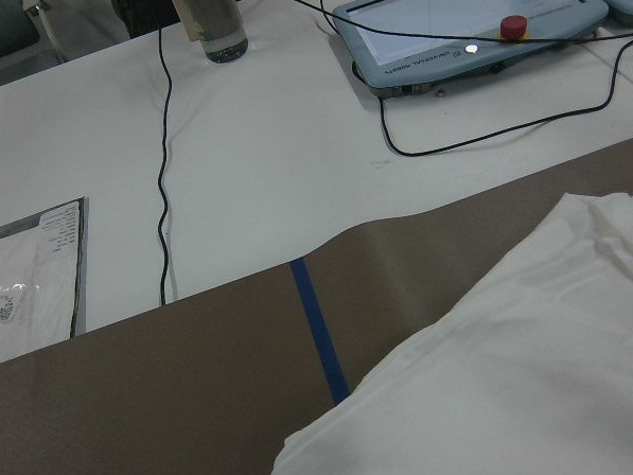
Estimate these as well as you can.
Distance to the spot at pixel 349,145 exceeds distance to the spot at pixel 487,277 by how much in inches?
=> Roughly 11.0 inches.
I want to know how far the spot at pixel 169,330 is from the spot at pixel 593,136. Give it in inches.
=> Roughly 17.8 inches.
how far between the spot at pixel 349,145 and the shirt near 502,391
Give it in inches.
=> Roughly 14.6 inches.
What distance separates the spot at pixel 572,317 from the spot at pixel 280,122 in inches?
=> Roughly 17.4 inches.
